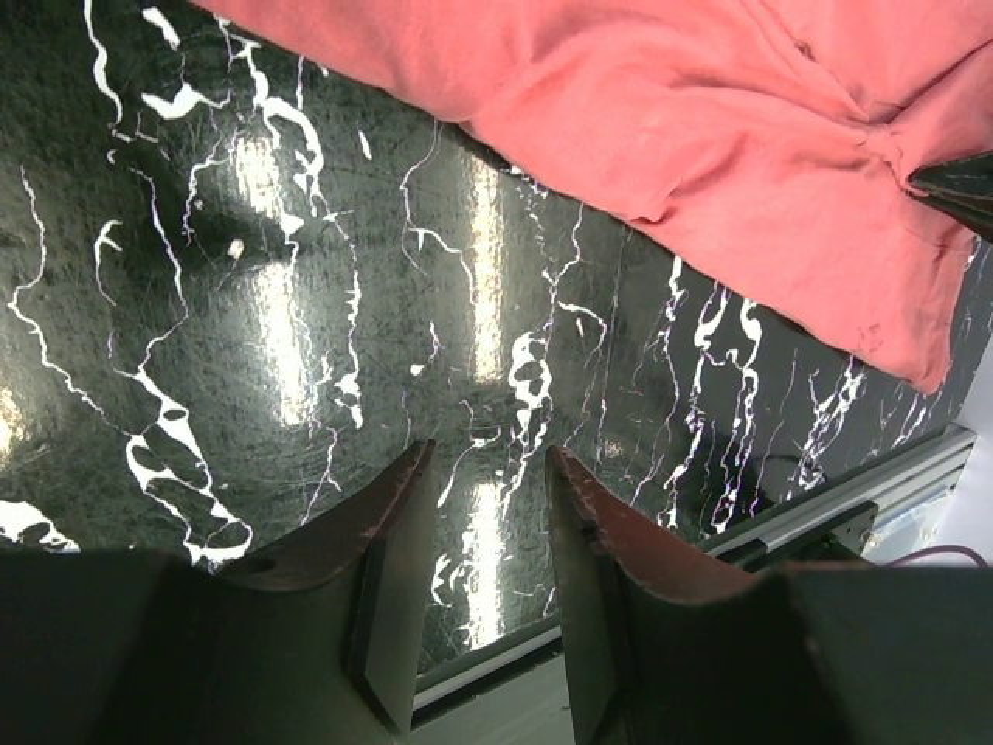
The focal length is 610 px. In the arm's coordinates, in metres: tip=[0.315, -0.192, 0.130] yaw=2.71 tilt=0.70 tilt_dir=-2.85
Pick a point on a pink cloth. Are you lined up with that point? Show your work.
Pink cloth: pixel (756, 132)
Spot straight below the gripper: (334, 320)
Offset right in the image ≈ 0.211 m
Offset up in the image ≈ 0.068 m
Image right, in the arm's axes = (cos(yaw), sin(yaw)) = (cos(2.71), sin(2.71)) = (-0.908, 0.418)
Image up, in the arm's axes = (-sin(yaw), cos(yaw)) = (-0.418, -0.908)
Move = offset right · image right + offset up · image up = 0.211 · (-0.908, 0.418) + 0.068 · (-0.418, -0.908) = (-0.220, 0.026) m
Goal = tip + move = (0.315, -0.192) + (-0.220, 0.026) = (0.095, -0.166) m
Length of the move = √((-0.220)² + 0.026²) = 0.222 m
Lined up (within 0.02 m)? 0.222 ≥ 0.02, so no
